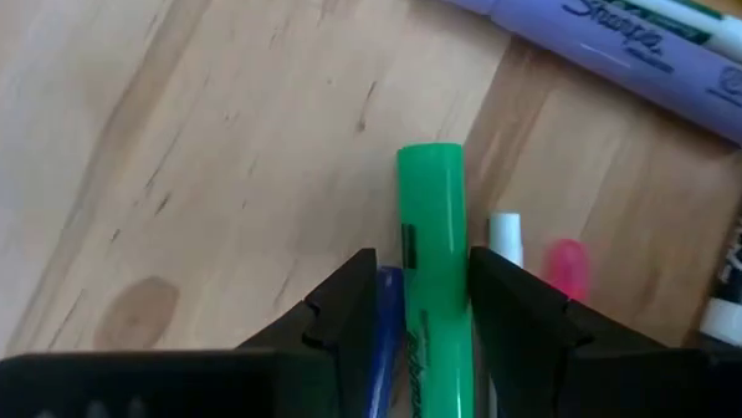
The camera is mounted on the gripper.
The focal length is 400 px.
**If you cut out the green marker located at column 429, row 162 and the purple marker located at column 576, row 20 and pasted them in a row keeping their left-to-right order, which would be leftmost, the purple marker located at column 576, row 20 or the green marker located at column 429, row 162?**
The green marker

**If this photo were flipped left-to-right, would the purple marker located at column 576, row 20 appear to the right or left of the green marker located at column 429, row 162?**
Left

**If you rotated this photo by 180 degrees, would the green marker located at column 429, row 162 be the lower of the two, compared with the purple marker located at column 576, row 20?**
No

